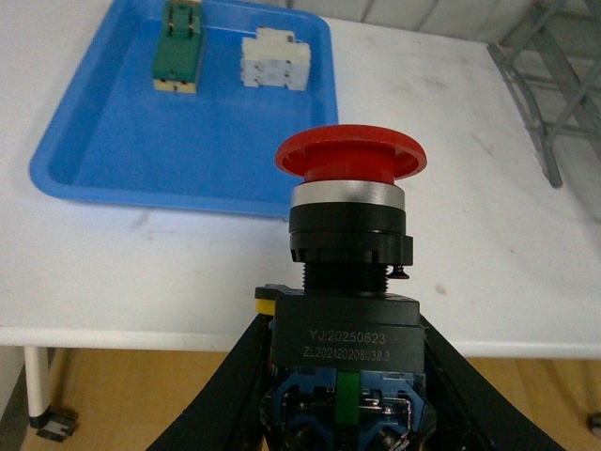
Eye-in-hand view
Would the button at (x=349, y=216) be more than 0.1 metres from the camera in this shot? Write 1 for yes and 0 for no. 0
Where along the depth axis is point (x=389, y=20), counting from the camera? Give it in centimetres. About 55.1 centimetres from the camera.
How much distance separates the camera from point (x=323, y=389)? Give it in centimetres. It's roughly 7.1 centimetres from the lens.
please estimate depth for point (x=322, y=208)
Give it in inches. It's about 3.1 inches away.
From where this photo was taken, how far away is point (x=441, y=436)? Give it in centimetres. Depth: 7.1 centimetres.
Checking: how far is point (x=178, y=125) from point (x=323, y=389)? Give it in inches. About 14.5 inches.
